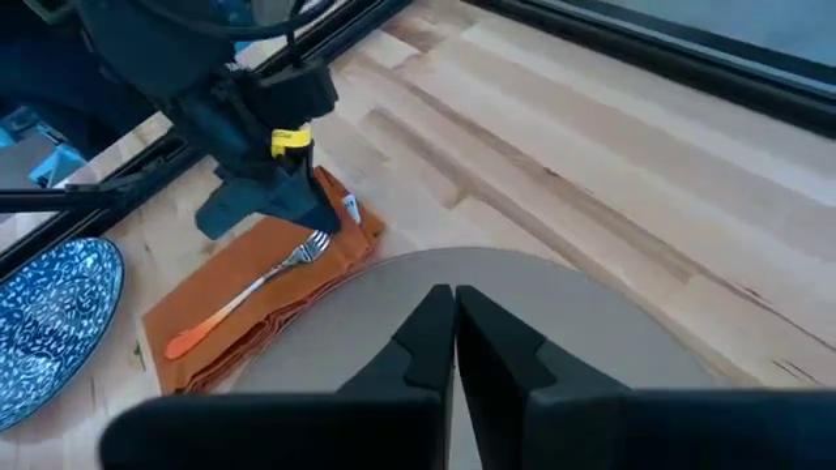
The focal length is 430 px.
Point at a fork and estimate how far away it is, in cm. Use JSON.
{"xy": [311, 248], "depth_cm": 39.3}
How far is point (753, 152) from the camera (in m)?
0.32
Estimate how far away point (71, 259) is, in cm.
48.7
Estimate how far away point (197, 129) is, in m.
0.29
